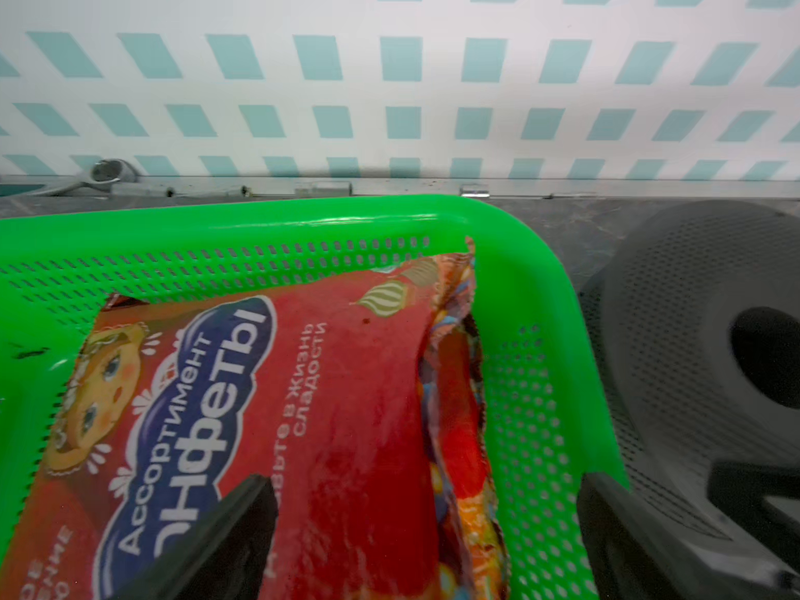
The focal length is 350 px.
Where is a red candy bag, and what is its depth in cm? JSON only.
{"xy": [289, 383], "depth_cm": 13.0}
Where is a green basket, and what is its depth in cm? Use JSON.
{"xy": [17, 280], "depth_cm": 19.3}
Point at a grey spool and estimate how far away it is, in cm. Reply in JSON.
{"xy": [756, 323], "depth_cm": 20.6}
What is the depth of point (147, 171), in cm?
34.3
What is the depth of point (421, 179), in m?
0.334
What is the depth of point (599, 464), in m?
0.148
